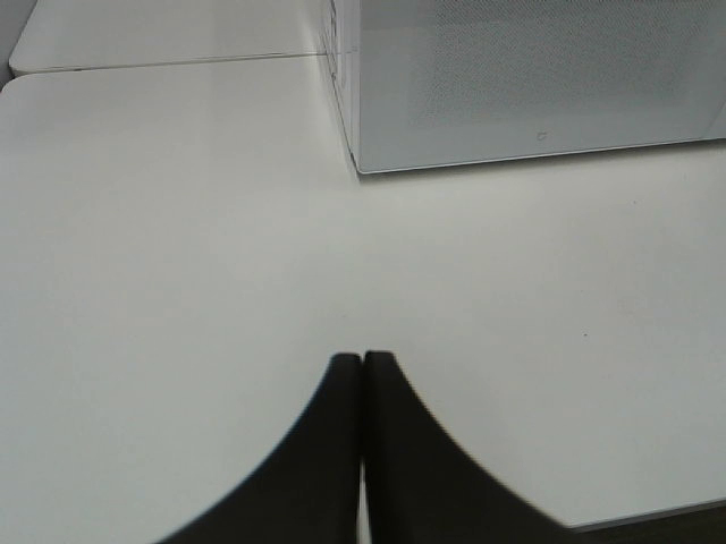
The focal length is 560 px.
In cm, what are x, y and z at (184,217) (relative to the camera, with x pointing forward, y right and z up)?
(50.1, -15.7, 2.7)

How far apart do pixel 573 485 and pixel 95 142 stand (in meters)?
0.520

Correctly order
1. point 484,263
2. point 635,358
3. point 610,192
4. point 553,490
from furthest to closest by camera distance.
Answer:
point 610,192 → point 484,263 → point 635,358 → point 553,490

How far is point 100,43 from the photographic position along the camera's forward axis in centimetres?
68.9

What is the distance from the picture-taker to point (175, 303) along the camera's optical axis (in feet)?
1.440

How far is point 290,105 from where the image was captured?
24.05 inches

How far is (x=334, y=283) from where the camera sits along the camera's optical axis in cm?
45.2

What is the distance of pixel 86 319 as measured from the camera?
429mm

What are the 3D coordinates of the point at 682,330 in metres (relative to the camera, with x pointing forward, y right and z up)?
(0.426, 0.242, -0.063)

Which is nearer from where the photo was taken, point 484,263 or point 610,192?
point 484,263

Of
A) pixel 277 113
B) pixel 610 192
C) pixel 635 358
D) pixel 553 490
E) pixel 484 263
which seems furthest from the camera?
pixel 277 113

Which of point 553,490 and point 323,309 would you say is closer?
point 553,490

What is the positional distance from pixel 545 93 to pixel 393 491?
18.39 inches

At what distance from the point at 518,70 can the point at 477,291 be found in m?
0.183

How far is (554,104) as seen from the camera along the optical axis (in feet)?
1.613

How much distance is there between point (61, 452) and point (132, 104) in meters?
0.382

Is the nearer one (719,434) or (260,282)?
(719,434)

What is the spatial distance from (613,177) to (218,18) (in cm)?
52.2

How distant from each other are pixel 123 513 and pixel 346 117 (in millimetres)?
363

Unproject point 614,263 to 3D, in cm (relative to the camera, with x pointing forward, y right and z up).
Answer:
(46.8, 21.0, -1.3)

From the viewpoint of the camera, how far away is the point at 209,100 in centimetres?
61.6

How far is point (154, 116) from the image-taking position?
0.597 metres

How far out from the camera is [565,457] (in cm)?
36.2
